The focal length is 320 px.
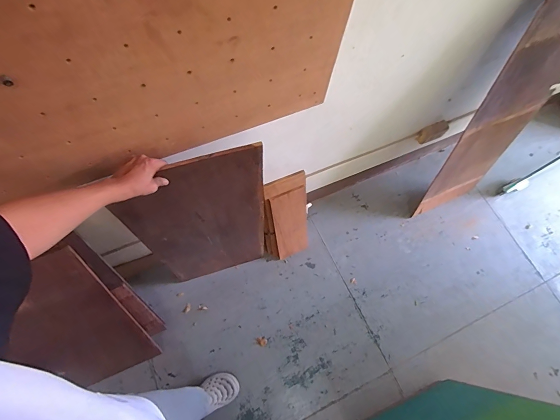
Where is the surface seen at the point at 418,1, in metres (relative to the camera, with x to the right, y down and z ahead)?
(0.310, -0.466, 0.722)

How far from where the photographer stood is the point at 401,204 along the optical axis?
1.75 metres

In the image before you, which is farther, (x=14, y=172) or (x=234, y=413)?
(x=234, y=413)

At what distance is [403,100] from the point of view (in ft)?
3.59

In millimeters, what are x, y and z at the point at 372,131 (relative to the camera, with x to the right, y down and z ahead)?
(347, -294, 1217)

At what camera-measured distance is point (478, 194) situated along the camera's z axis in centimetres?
175.5

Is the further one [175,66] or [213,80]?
[213,80]

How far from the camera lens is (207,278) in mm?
1493

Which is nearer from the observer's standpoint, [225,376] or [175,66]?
[175,66]

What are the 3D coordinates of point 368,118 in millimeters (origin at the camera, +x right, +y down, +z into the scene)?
(308, -318, 1121)

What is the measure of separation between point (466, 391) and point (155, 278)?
4.187 feet

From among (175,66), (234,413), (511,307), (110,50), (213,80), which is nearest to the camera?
(110,50)

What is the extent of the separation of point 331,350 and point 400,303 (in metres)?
0.39

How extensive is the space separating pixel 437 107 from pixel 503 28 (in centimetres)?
32.1

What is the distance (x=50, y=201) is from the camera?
485 millimetres

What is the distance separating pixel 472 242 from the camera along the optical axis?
5.465 ft

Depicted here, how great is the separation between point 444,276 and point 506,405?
687 millimetres

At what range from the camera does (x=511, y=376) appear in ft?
4.55

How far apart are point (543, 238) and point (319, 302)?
1237 millimetres

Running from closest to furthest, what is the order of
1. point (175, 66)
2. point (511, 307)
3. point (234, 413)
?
point (175, 66)
point (234, 413)
point (511, 307)

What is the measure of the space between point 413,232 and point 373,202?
0.25 meters

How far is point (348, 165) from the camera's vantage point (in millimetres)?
1396

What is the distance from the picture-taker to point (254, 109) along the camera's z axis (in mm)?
757
